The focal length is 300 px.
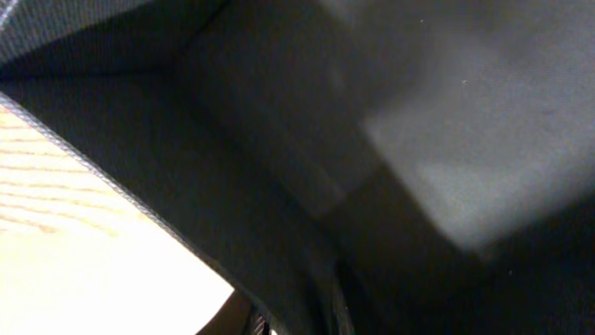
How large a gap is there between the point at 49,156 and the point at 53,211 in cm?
4.2

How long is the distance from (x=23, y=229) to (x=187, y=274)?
0.14 metres

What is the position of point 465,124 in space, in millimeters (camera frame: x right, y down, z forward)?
(65, -17, 118)

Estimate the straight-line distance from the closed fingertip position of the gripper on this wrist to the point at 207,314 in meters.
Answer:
0.14

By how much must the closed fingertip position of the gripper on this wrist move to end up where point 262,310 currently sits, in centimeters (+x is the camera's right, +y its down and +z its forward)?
(-0.8, 0.0, -2.4)

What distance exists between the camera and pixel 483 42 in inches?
4.32

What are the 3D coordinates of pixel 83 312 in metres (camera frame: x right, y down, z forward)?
(-0.174, 0.115, 0.239)

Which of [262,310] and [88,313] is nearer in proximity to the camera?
[262,310]

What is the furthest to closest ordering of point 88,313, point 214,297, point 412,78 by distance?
point 88,313 > point 214,297 > point 412,78

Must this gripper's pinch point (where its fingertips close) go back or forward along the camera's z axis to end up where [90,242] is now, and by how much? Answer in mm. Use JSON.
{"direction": "forward", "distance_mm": 118}

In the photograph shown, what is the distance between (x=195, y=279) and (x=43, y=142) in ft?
0.44

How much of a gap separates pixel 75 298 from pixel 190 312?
104 mm

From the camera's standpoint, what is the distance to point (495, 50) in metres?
0.11

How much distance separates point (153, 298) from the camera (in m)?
0.21

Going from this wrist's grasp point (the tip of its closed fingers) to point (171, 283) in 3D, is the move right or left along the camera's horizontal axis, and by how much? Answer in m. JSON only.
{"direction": "left", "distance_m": 0.087}

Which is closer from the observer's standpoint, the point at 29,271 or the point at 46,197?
the point at 46,197

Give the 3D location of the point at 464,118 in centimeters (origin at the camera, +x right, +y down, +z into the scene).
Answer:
(6.4, -2.0, 11.8)

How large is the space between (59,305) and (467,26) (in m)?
0.33

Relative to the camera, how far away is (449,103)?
0.12 meters

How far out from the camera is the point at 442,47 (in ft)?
0.36

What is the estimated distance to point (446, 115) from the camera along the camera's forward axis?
4.63 inches

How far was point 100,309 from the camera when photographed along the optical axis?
233 millimetres

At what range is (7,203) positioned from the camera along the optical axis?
22.1cm

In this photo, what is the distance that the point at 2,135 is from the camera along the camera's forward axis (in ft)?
0.66

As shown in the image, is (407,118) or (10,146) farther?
(10,146)

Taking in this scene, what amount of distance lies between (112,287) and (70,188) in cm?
7.9

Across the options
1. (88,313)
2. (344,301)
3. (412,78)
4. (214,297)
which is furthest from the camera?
(88,313)
